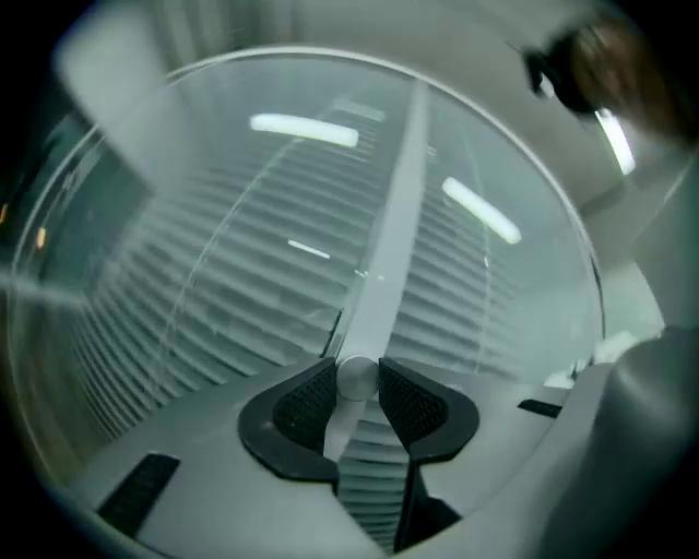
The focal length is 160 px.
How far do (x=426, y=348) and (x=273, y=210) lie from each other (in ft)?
0.787

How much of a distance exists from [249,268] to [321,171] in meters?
0.163

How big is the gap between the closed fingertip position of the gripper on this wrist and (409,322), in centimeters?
8.7

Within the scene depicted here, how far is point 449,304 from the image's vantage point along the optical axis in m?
0.195

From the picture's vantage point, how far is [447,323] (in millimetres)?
186

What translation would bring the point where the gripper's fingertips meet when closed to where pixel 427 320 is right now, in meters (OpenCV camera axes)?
(0.081, -0.005, 0.072)

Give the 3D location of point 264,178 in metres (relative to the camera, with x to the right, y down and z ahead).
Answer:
(-0.117, -0.136, 0.186)

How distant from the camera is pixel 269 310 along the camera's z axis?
0.468ft

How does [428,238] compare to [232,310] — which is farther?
[428,238]

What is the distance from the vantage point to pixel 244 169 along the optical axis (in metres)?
0.186

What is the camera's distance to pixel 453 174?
297 millimetres

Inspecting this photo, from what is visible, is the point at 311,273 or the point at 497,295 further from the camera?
the point at 497,295

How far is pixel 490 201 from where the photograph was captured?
309 mm

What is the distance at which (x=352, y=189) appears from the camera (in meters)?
0.206

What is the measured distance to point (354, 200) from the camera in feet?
0.658

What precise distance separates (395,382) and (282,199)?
0.215 meters

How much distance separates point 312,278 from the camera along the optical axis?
0.526ft

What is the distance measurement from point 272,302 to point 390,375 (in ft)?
0.389

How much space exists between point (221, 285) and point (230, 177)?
159mm

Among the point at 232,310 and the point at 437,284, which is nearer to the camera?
the point at 232,310

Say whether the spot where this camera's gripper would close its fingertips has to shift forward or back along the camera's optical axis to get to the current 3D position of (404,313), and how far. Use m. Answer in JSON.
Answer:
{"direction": "forward", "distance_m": 0.068}

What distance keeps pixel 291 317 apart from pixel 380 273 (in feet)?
0.297

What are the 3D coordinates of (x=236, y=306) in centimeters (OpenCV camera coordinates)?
(-10.9, 2.6, 13.7)

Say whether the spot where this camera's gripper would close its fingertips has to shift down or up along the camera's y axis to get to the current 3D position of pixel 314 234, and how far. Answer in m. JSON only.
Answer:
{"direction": "up", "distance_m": 0.103}

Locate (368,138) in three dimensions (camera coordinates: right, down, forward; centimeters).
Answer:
(3.2, -26.9, 25.6)
